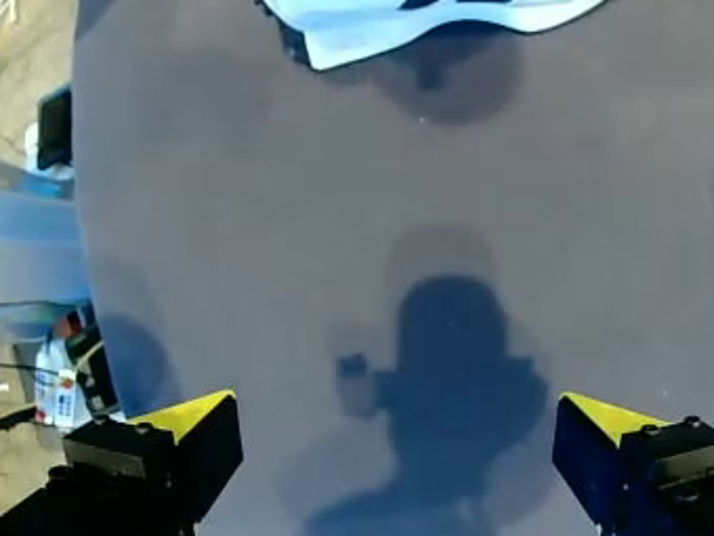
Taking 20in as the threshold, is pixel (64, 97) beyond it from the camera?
Yes

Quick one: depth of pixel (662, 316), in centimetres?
25.0

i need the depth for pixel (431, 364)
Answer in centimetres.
28.3

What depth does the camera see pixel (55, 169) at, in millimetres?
863

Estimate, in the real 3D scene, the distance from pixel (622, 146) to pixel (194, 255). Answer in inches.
12.5

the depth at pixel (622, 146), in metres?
0.255

